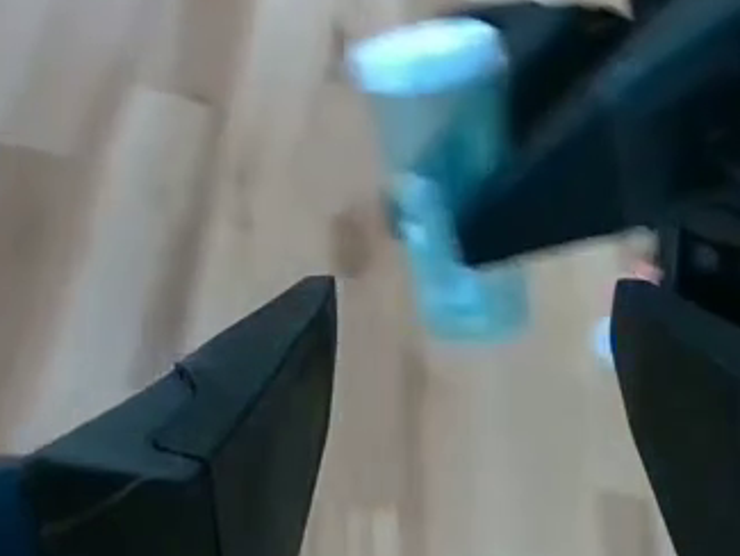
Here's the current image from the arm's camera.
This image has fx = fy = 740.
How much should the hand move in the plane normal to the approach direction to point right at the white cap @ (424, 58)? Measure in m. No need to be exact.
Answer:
left: 0.01 m, then up: 0.03 m
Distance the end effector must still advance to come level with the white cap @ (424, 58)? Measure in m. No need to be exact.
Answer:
0.03 m
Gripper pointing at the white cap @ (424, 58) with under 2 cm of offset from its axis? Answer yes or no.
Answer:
no
